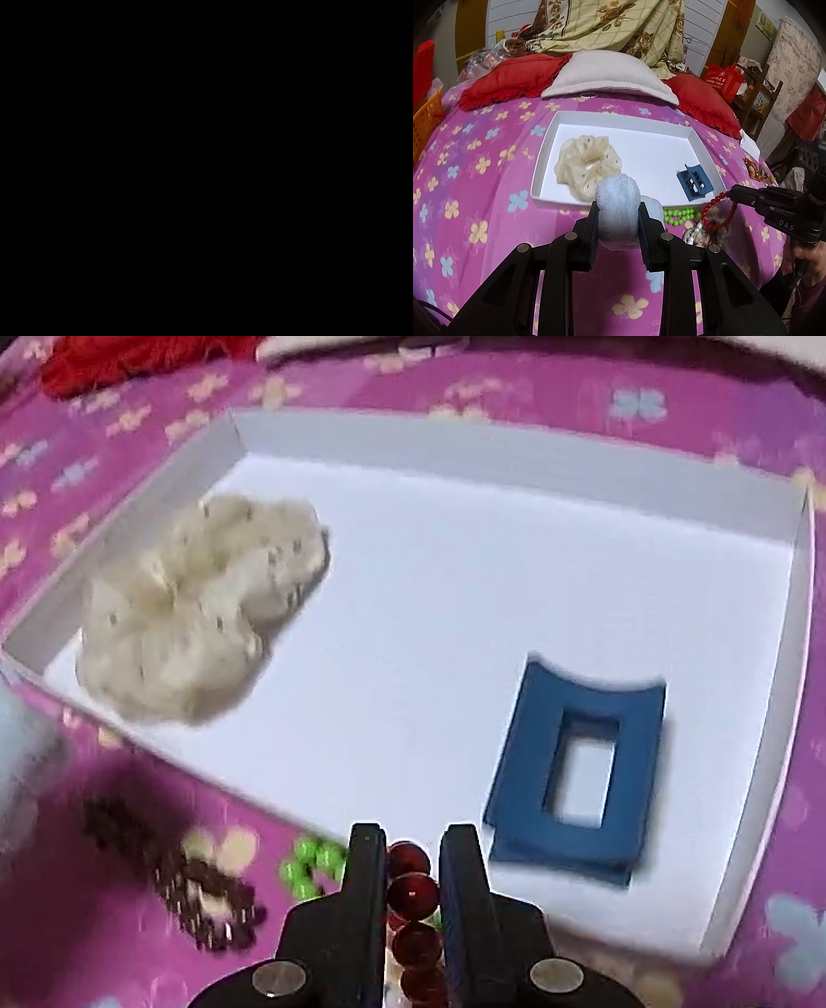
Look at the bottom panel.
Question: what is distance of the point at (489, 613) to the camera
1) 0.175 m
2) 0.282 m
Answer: 2

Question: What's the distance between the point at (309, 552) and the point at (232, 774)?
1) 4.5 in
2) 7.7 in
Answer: 1

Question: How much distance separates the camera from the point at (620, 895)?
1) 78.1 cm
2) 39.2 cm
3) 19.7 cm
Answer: 3

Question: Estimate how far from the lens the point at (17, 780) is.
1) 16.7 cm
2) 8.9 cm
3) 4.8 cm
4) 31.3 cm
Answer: 1

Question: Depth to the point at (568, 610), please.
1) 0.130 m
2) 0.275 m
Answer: 2

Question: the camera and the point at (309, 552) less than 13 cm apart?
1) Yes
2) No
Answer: 2

